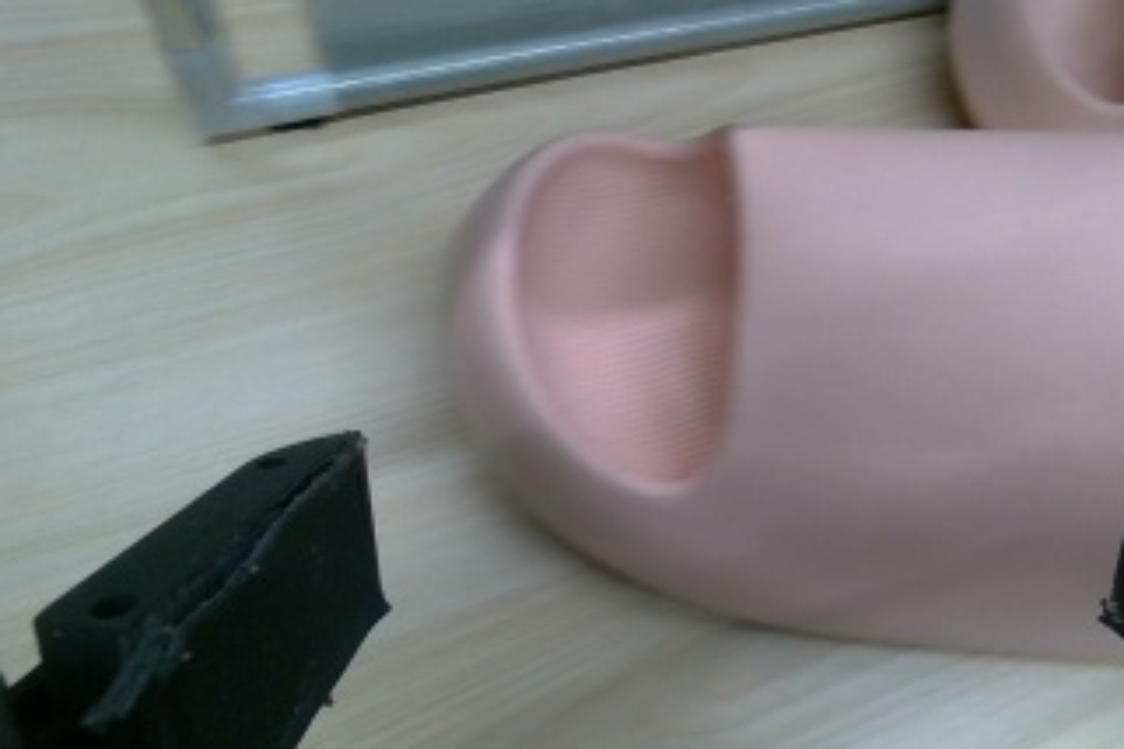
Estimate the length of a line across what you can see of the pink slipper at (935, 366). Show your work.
Physical size: about 11.1 cm
Endpoints: (931, 643), (939, 136)
Size in pixels = sqrt((939 - 931)^2 + (643 - 136)^2) = 507 px
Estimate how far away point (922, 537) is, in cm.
15.2
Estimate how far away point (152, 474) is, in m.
0.168
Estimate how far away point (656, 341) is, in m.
0.166
